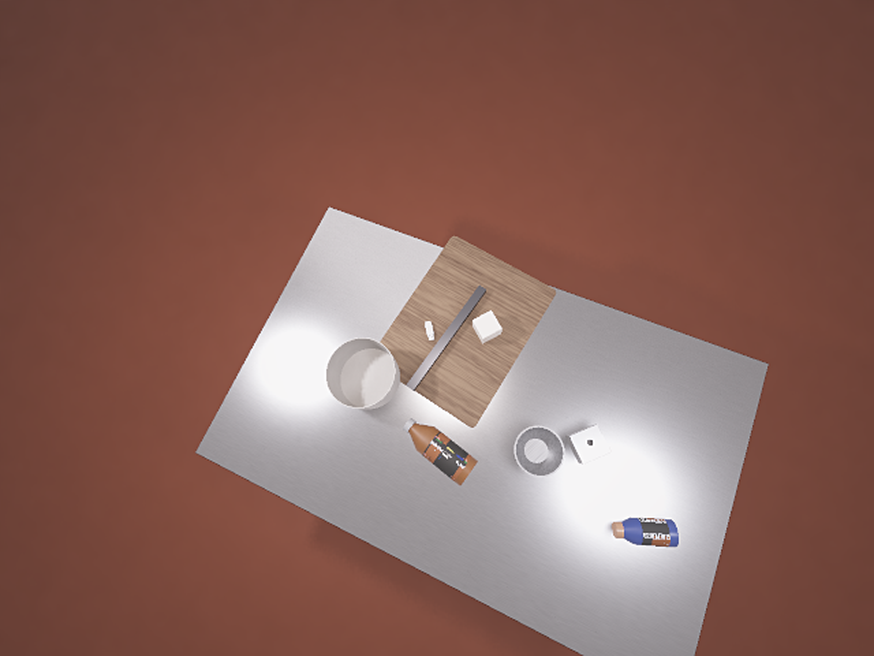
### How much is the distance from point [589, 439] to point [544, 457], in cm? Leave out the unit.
9.9

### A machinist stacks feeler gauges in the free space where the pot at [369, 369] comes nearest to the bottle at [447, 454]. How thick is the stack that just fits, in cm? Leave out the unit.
6.4

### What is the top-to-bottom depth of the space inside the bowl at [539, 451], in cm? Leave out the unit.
4.6

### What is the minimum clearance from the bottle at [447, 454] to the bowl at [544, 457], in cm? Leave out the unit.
7.5

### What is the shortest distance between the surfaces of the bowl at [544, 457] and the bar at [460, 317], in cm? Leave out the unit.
23.9

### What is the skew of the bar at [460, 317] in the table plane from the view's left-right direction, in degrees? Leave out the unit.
54

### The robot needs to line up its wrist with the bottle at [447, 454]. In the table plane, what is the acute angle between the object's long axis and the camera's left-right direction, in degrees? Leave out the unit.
38

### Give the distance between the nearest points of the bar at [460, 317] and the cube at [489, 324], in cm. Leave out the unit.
2.1

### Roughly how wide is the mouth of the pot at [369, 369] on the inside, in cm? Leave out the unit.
14.7

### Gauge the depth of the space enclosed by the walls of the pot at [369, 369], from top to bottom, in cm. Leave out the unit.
8.3

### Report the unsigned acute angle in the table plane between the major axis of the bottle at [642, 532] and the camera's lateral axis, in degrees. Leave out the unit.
2

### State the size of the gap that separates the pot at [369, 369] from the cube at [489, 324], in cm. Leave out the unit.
19.1

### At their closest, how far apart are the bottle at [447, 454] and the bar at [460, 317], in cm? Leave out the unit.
6.1

